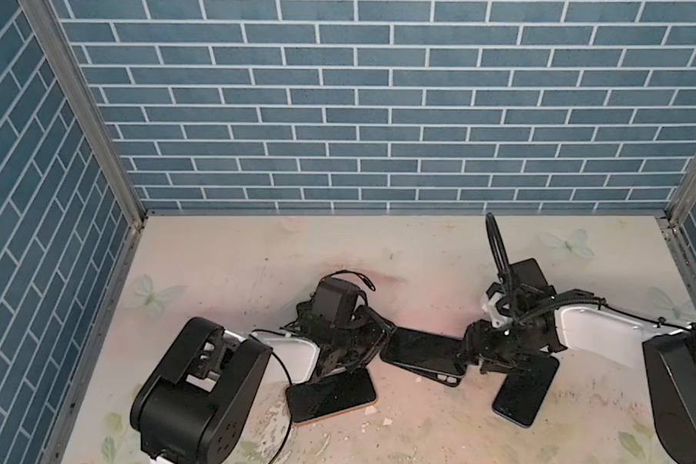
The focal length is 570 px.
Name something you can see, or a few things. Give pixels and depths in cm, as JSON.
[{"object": "blue-edged black phone", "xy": [518, 401], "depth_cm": 96.7}]
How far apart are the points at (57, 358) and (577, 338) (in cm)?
85.3
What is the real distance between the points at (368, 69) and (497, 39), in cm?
22.8
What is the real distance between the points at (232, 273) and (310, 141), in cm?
30.5
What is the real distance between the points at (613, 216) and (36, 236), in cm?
113.1
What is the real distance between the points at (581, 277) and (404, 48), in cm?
57.1
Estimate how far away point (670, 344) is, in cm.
54.5
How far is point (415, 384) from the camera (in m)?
0.97
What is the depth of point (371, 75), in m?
1.02
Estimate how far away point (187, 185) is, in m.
1.21
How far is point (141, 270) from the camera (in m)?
1.14
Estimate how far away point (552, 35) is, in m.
0.96
